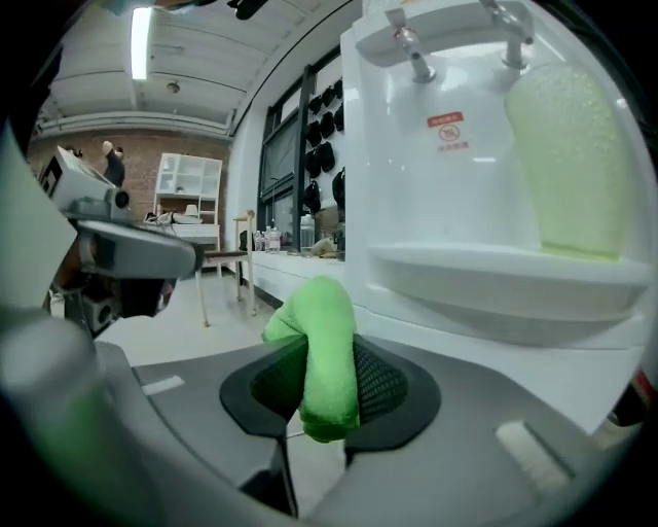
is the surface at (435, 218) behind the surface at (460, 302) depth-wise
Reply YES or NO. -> YES.
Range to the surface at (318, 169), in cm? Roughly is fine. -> 110
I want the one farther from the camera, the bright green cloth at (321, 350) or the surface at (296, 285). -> surface at (296, 285)
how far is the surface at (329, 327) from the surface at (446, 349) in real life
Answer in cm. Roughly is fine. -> 9
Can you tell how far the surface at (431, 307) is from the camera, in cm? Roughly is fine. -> 9
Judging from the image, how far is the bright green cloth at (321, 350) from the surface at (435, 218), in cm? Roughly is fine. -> 13
